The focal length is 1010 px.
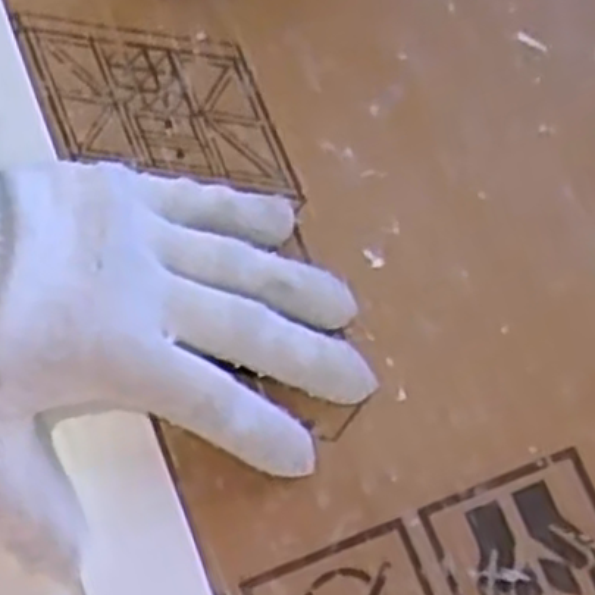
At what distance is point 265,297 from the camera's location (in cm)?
35.5

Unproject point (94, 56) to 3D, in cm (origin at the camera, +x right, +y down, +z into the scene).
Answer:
(-8.0, -9.6, 39.4)

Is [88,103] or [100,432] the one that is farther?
[88,103]

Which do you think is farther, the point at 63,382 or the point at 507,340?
the point at 507,340

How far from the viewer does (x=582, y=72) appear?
0.404 meters

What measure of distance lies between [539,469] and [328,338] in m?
0.088

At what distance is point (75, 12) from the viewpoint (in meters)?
0.393

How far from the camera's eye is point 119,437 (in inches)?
13.92

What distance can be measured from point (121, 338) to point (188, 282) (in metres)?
0.035

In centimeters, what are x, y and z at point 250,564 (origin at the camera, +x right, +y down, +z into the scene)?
(-1.6, 9.4, 35.2)

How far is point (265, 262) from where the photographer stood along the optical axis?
35.8 cm

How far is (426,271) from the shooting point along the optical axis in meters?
0.381

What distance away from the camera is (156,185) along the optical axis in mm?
360

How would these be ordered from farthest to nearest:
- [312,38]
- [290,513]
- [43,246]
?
1. [312,38]
2. [290,513]
3. [43,246]

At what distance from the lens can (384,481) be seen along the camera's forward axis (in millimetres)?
363

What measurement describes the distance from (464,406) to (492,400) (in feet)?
0.033

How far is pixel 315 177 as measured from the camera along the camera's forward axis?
1.274 ft

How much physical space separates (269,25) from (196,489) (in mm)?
184

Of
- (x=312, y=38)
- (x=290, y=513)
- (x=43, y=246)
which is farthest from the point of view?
(x=312, y=38)

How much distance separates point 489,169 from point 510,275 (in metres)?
0.042

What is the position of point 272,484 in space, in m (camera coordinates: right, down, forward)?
(-0.009, 0.067, 0.361)

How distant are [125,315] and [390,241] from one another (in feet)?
0.365

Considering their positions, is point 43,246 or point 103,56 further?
point 103,56
